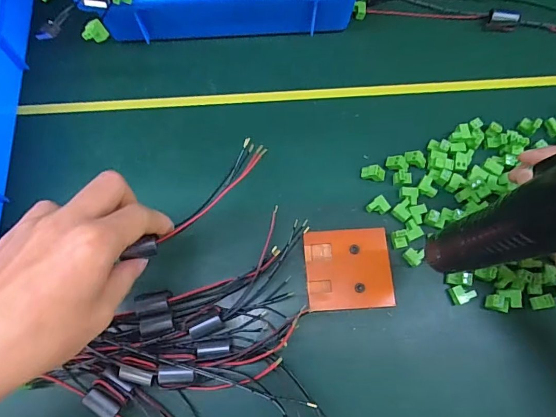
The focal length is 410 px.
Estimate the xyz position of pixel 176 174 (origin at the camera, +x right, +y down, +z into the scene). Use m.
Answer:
(-0.103, -0.034, 0.415)

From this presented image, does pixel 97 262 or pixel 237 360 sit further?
pixel 237 360

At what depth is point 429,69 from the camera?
1.613 feet

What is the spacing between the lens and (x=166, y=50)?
46.0 centimetres

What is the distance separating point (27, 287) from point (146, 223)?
81 millimetres

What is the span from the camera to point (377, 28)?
48.0cm

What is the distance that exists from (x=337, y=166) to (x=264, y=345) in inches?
7.40

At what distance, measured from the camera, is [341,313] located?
14.62 inches

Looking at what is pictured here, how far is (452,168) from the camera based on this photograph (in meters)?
0.403

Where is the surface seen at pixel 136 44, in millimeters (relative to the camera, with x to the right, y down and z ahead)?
(-157, -181, 453)

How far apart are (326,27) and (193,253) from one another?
0.909ft

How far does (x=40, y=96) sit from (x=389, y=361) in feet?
1.428

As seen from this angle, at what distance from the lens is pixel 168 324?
1.181 ft

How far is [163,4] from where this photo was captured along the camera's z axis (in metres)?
0.396

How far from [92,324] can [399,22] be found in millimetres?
447

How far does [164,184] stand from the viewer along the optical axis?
413 millimetres

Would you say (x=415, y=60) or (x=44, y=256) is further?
(x=415, y=60)

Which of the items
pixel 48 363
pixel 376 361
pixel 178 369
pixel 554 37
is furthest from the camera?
pixel 554 37

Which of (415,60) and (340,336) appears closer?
(340,336)

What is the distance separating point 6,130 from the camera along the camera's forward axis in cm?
40.4

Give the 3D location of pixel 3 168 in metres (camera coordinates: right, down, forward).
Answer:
(-0.268, -0.039, 0.398)

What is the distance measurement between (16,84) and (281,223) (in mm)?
310

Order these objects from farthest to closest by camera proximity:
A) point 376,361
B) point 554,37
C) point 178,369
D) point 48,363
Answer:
point 554,37 > point 376,361 > point 178,369 > point 48,363
